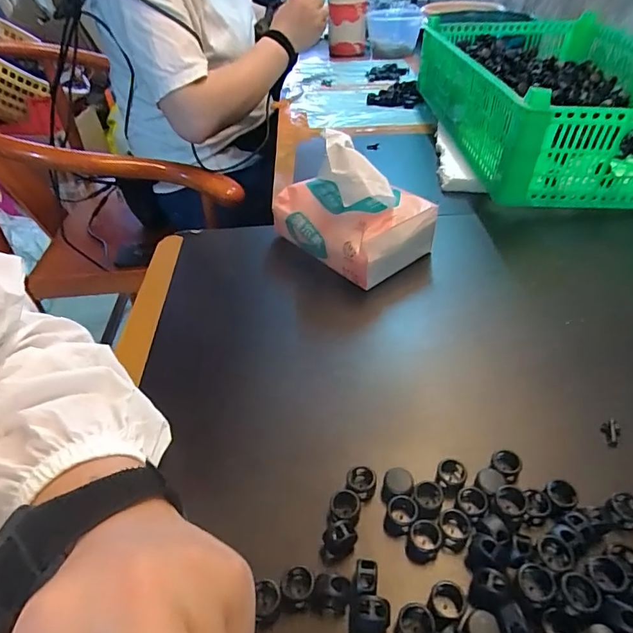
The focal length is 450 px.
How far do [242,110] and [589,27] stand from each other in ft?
1.928

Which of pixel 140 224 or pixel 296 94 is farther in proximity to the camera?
pixel 140 224

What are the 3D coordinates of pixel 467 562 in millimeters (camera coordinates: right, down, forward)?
(80, 130, 237)

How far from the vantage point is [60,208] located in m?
1.037

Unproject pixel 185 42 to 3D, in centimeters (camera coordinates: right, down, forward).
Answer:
(-20.1, -42.2, 70.1)

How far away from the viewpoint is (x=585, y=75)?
678 millimetres

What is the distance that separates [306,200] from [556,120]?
24.9 cm

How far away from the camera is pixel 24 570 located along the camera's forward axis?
0.171 metres

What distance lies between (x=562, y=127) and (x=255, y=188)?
2.292 feet

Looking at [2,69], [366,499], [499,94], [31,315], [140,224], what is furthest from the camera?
[2,69]

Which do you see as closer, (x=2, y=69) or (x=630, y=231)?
(x=630, y=231)

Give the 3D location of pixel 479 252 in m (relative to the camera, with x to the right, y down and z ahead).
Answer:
(0.163, -0.064, 0.449)

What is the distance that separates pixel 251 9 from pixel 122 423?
966 millimetres

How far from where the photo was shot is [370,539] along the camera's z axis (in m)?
0.257

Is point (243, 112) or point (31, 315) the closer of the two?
point (31, 315)

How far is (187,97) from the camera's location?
698 millimetres

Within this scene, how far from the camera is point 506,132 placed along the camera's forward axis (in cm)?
48.6

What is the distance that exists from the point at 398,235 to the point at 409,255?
0.099 feet

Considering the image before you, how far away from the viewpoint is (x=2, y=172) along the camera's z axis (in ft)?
3.139

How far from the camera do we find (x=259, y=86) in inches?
30.70

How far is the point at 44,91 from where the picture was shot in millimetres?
1649

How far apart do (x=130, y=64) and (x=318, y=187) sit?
0.569 metres

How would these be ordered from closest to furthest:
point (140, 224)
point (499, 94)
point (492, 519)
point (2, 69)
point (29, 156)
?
point (492, 519)
point (499, 94)
point (29, 156)
point (140, 224)
point (2, 69)
